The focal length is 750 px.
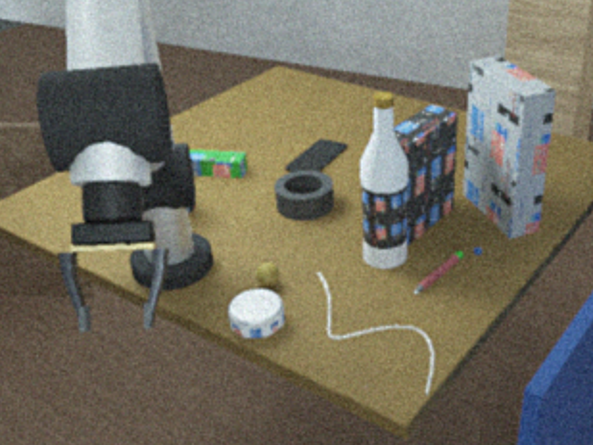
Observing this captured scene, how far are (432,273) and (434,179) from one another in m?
0.19

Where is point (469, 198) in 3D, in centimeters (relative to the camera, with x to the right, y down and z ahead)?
(33.9, -4.8, 144.8)

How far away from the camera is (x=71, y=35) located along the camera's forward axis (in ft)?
2.77

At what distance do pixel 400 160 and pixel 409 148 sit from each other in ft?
0.17

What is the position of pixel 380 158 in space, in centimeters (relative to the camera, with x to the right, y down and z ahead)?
(13.4, -10.2, 117.7)

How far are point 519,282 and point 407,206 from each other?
229mm

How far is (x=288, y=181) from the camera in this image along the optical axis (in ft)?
4.84

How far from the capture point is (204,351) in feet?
8.31

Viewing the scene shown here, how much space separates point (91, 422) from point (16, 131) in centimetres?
95.6

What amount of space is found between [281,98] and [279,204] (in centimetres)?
56.6

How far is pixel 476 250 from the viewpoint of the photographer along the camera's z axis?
1.30m

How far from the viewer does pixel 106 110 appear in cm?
76.9

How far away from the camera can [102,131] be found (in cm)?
77.3

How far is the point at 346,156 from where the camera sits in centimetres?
164.0

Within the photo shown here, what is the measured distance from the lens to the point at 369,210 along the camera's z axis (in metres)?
1.23

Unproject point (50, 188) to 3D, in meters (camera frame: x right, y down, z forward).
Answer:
(-0.505, -0.069, 1.607)

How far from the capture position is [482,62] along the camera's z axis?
4.315 ft
